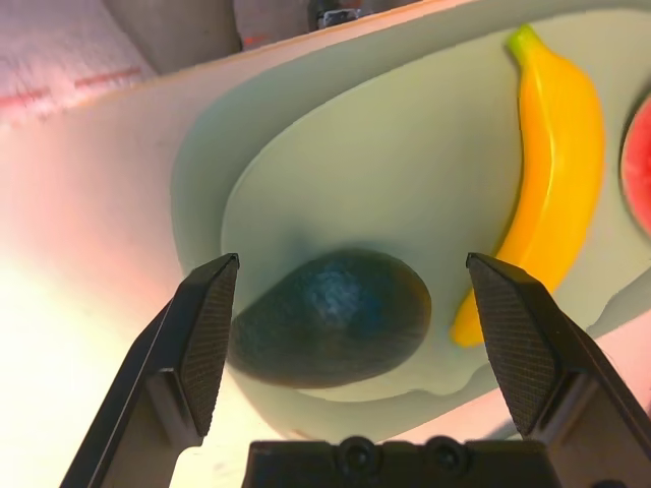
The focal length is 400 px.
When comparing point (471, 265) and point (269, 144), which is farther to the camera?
point (269, 144)

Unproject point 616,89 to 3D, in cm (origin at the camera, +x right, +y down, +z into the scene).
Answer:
(16.0, -8.3, 21.4)

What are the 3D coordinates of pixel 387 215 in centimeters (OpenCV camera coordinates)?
(3.3, -1.4, 19.7)

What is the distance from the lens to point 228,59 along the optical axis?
0.537 ft

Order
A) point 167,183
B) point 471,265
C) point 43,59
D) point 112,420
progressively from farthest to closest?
point 43,59 > point 167,183 > point 471,265 > point 112,420

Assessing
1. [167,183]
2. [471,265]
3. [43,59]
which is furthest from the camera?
[43,59]

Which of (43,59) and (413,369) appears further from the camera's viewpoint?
(43,59)

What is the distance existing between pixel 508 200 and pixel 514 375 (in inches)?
5.45

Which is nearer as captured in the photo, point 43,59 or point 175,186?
point 175,186

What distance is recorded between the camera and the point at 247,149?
7.01 inches

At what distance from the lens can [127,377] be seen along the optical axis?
7.7cm

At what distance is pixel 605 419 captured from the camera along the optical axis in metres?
0.070

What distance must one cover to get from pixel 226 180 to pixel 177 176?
0.068 ft

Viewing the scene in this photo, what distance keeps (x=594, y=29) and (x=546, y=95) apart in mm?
48

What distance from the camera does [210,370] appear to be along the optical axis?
0.099 metres

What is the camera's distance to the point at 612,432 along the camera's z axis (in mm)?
68

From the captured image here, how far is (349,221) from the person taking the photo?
0.194m

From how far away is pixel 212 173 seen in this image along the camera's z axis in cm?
17.7

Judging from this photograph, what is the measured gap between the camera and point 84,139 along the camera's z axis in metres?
0.162

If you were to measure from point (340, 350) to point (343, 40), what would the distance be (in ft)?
0.433

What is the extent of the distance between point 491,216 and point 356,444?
176mm

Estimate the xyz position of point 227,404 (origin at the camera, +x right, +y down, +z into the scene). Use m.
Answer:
(-0.048, 0.083, 0.205)

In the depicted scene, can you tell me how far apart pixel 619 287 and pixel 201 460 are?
27.3 centimetres
